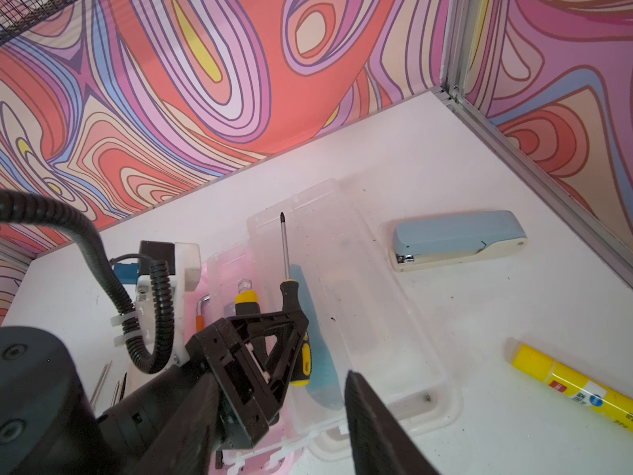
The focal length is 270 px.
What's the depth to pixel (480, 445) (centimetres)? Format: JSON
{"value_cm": 29.3}
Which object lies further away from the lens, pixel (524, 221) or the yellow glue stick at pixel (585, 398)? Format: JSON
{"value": "pixel (524, 221)"}
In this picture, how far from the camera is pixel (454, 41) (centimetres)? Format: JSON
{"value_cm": 55.5}
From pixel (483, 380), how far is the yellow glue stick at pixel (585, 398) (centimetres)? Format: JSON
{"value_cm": 7.4}
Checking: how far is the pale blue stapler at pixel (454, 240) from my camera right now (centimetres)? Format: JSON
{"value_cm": 35.7}
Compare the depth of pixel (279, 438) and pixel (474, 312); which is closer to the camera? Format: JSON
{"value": "pixel (279, 438)"}
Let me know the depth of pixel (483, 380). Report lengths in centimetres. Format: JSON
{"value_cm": 32.1}
